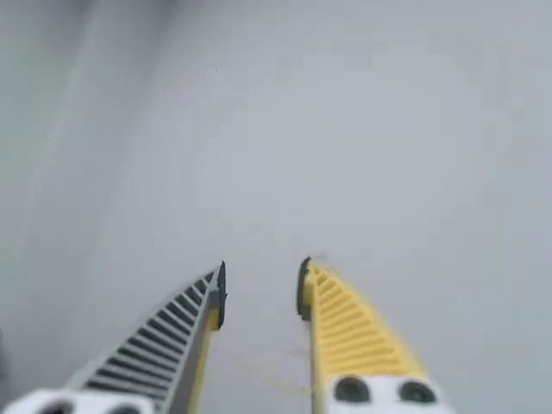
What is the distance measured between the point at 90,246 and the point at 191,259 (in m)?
0.38

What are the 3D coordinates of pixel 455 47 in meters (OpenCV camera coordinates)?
(0.237, -0.192, 0.491)

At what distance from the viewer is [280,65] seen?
0.67m

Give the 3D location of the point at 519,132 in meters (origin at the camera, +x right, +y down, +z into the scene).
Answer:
(0.276, -0.075, 0.427)

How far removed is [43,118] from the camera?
89.6 centimetres

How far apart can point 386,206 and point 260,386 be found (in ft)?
1.02

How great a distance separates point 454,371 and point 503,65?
0.35m

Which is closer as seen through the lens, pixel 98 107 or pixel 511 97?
pixel 511 97

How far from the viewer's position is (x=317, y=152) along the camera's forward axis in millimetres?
587

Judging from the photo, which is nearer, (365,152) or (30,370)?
(365,152)

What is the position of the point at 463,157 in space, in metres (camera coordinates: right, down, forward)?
(0.230, -0.051, 0.458)

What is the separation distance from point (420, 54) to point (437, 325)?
342 millimetres

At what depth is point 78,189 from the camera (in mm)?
938

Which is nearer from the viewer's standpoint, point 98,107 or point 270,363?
point 270,363

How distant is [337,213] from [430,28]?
27.2 cm

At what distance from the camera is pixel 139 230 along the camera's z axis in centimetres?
82.2

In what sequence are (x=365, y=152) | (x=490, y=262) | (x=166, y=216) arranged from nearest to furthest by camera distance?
(x=490, y=262)
(x=365, y=152)
(x=166, y=216)

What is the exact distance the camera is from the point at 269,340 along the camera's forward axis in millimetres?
572

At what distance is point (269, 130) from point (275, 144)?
31 millimetres

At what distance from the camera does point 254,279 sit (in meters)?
0.61

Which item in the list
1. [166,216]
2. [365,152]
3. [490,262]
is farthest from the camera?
[166,216]

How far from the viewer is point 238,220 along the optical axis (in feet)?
2.15

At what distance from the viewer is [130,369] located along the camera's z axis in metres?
0.08
